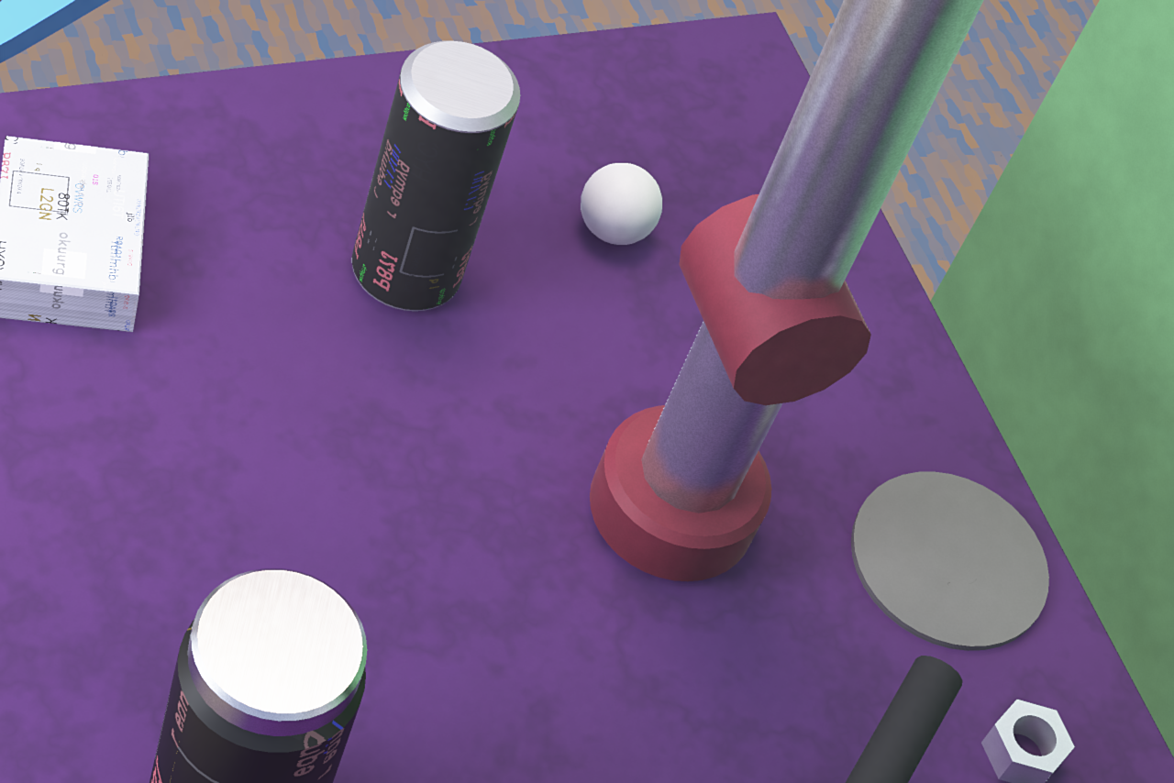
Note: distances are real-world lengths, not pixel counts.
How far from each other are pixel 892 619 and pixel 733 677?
0.087 m

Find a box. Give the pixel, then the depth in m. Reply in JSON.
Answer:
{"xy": [71, 233], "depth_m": 1.122}

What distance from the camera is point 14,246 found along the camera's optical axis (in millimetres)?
1111

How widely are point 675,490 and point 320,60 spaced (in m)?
0.316

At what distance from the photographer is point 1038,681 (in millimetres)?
1141

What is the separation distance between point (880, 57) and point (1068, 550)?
2.566 feet

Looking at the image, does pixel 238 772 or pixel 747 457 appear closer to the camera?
pixel 238 772

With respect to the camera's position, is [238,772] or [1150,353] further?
[1150,353]

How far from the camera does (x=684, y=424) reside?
1.069 metres

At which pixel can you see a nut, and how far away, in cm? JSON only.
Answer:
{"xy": [1034, 728], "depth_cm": 111.5}

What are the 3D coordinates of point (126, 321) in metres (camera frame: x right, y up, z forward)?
(-0.206, 0.031, 1.127)

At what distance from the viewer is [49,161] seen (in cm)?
114.4

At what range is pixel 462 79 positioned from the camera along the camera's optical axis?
3.576 feet

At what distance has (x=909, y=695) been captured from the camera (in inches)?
40.70

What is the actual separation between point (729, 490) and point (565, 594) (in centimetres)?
8.6

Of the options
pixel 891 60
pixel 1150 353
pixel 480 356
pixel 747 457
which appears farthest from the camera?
pixel 1150 353

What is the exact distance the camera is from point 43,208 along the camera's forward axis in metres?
1.127

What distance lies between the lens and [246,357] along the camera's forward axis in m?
1.142

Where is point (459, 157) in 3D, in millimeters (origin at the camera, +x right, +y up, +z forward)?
(-55, 101, 1091)
